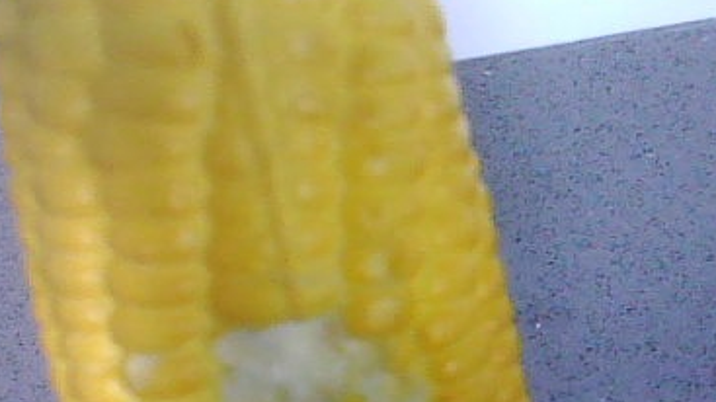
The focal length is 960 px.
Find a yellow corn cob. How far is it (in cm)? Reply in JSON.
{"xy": [252, 200], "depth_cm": 8.5}
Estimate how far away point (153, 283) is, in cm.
8.6
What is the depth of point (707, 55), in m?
0.500
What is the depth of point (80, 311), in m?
0.089
